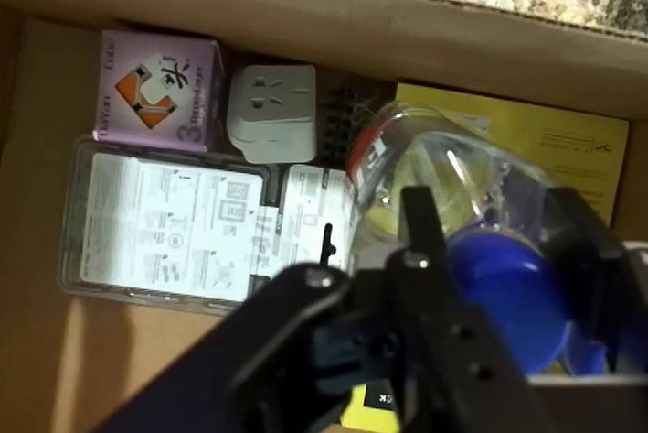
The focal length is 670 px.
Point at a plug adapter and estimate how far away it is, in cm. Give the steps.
Pixel: (272, 114)
Opposite edges: (271, 65), (271, 163)
Apparent size = 163 - 65 = 98 px
Physical size ≈ 5.8 cm
Depth = focal length × physical size / apparent size = 670 × 5.8 / 98 = 39.7 cm
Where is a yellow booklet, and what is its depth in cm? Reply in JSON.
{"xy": [572, 156], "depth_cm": 39.4}
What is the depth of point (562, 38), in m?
0.194
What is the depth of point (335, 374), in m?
0.120
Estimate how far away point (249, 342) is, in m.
0.102
